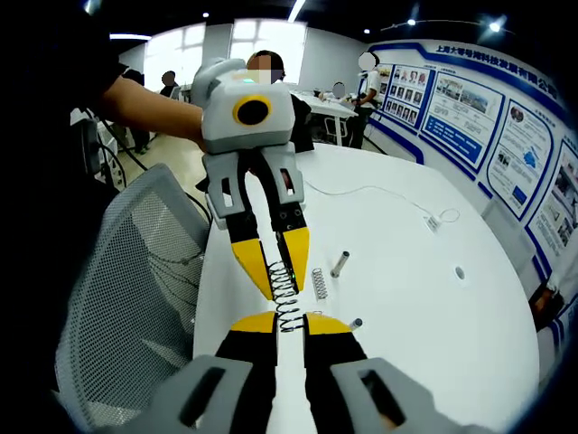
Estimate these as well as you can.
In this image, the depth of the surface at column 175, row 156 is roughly 2242 mm.
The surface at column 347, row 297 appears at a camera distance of 288 mm.
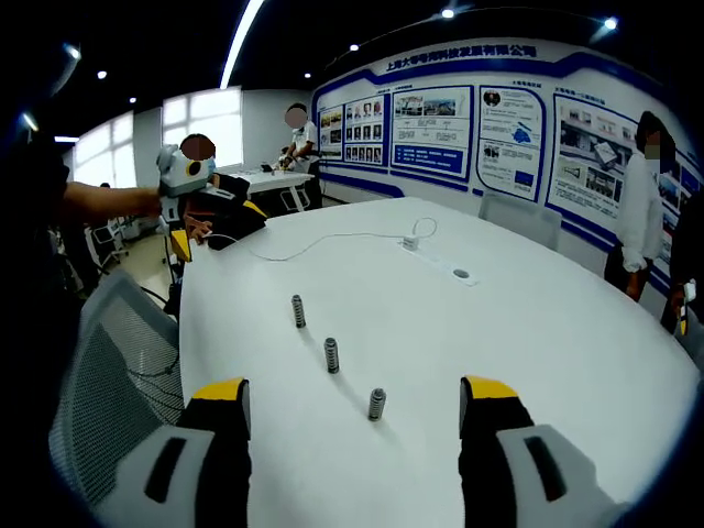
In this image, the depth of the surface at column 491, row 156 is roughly 1702 mm.
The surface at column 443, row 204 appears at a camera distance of 2390 mm.
